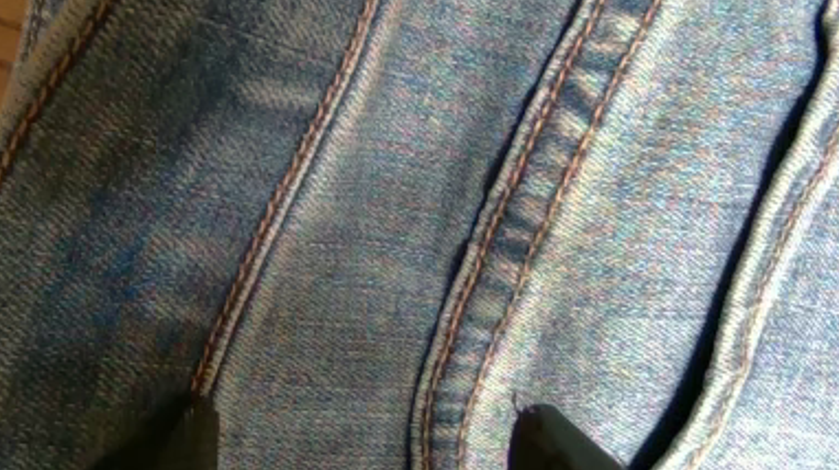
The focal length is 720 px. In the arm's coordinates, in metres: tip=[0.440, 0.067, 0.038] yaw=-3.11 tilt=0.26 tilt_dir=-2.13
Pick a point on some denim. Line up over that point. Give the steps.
Denim: at (539, 91)
Where the gripper would land: (336, 316)
Error right in the image: about 0.037 m
Error up in the image: about 0.041 m
Image right, in the arm's axes = (cos(yaw), sin(yaw)) = (cos(-3.11), sin(-3.11)) = (-1.000, -0.032)
Image up, in the arm's axes = (-sin(yaw), cos(yaw)) = (0.032, -1.000)
Move = error right * image right + error up * image up = 0.037 * (-1.000, -0.032) + 0.041 * (0.032, -1.000) = (-0.036, -0.042) m
Goal = tip + move = (0.440, 0.067) + (-0.036, -0.042) = (0.404, 0.025) m
Length of the move = sqrt((-0.036)^2 + (-0.042)^2) = 0.055 m
Lined up before the move (within 0.02 m)? 0.055 >= 0.02, so no
